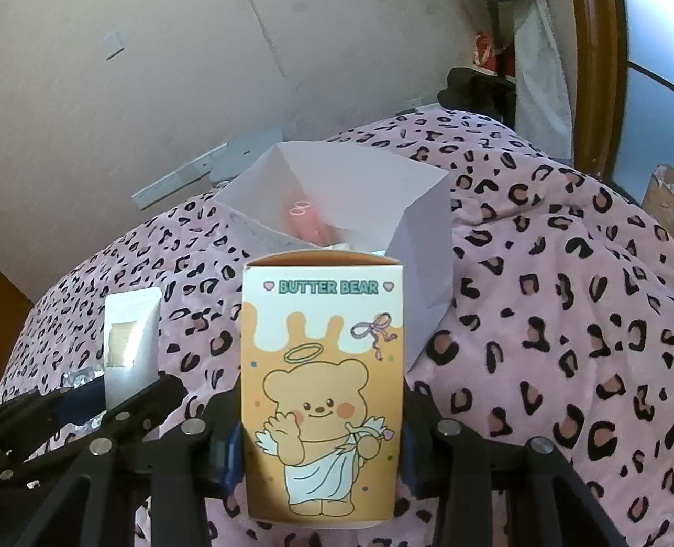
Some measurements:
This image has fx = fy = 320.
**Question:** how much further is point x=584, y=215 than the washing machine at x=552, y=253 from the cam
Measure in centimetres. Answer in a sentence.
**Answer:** I don't see any washing machine in this image.

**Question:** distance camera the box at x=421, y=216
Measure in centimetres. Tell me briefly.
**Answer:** Around 21.5 cm.

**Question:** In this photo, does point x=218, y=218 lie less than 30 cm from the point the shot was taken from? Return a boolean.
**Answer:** false

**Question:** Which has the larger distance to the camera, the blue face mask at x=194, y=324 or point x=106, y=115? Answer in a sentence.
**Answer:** There isn't a blue face mask in this view.

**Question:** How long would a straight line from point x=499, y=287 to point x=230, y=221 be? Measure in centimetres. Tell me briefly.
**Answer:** approx 29.1 cm

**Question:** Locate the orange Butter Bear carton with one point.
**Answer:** x=320, y=389

